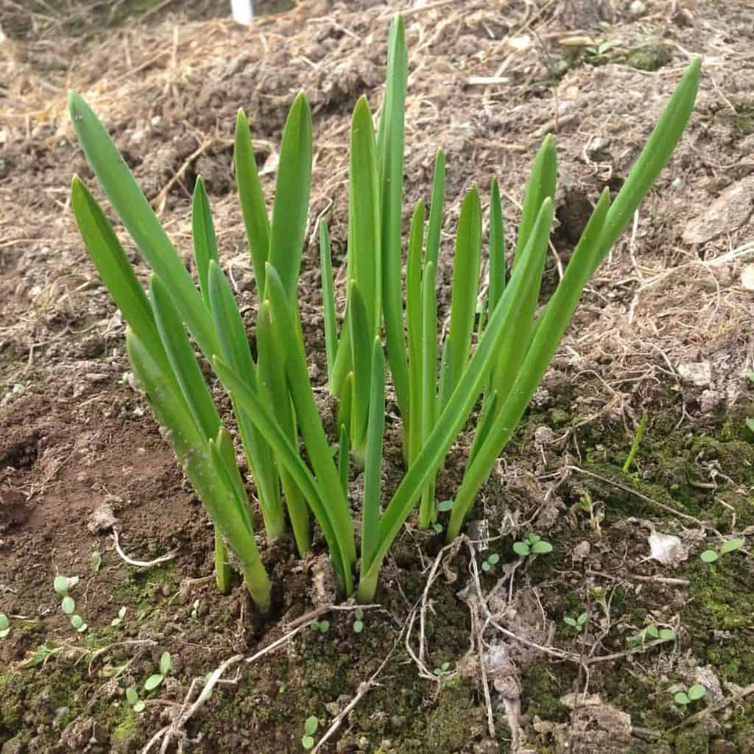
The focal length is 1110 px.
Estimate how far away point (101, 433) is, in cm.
55.2
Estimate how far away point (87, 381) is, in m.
0.58
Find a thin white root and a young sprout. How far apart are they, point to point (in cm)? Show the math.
Thin white root: at (140, 562), depth: about 49.1 cm
Young sprout: at (635, 442), depth: about 51.1 cm
Gap across the image: about 23.0 cm
Depth gap = 51.1 - 49.1 = 2.0 cm
Total distance = sqrt(gap across the image^2 + depth gap^2) = sqrt(23.0^2 + 2.0^2) = 23.1 cm
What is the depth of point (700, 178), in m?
0.63
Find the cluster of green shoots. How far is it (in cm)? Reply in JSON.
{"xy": [354, 352], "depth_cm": 42.3}
